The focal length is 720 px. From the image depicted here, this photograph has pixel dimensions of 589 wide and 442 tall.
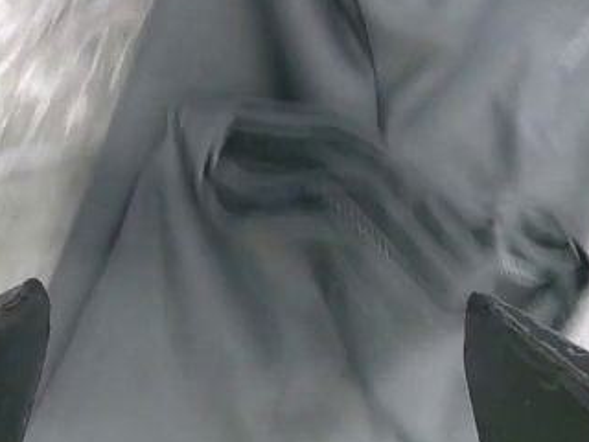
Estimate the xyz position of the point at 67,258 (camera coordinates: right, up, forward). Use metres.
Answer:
(-0.069, -0.012, 0.219)

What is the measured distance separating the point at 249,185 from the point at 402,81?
57mm

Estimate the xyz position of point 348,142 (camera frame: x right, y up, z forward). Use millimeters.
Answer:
(16, 23, 216)

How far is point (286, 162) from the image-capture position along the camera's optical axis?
8.44 inches

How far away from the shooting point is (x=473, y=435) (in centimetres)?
33.2

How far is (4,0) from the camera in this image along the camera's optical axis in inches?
7.37

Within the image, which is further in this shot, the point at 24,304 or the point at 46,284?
the point at 46,284

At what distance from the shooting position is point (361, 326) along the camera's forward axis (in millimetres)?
268

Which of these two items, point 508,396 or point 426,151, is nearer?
point 508,396

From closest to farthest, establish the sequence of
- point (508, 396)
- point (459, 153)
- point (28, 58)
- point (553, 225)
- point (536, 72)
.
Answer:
point (508, 396), point (28, 58), point (459, 153), point (536, 72), point (553, 225)

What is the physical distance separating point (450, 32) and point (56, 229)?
0.450ft

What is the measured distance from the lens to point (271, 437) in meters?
0.278

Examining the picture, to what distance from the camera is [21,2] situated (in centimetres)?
18.9

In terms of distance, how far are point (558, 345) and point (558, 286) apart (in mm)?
199

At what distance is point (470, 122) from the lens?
0.787 feet

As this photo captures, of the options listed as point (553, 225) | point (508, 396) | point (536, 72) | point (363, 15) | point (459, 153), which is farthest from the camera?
point (553, 225)

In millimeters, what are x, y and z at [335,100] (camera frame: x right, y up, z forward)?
(12, 36, 219)

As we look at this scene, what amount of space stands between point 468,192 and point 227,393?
112 millimetres

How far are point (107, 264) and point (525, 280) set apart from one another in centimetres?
16.6

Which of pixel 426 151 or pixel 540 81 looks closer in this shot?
pixel 426 151

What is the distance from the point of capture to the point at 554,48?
0.893 ft

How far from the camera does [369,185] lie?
0.222 m

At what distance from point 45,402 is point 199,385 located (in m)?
0.053
